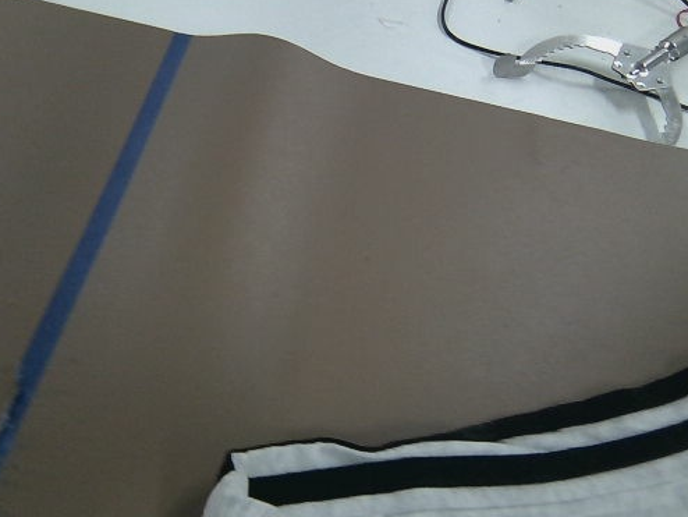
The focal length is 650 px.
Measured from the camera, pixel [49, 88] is 13 in away.
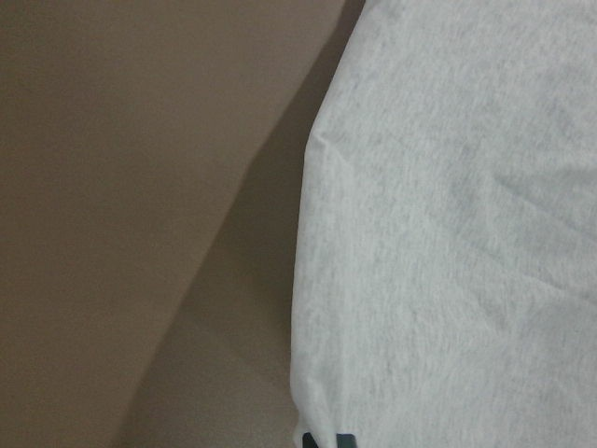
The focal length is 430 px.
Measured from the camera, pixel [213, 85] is 8 in away.
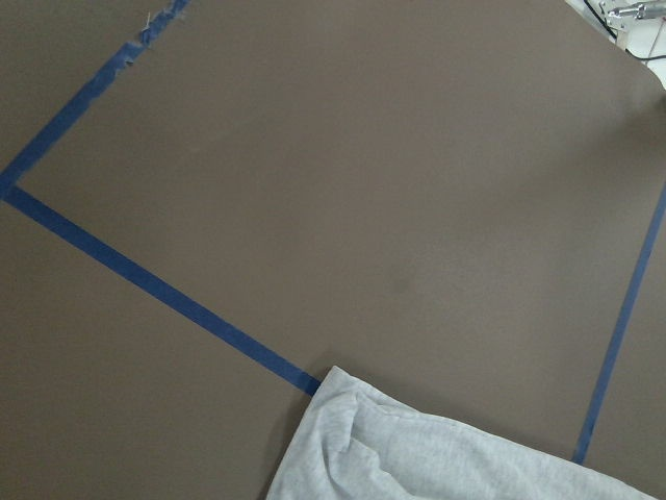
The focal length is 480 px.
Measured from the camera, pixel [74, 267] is 10 in away.
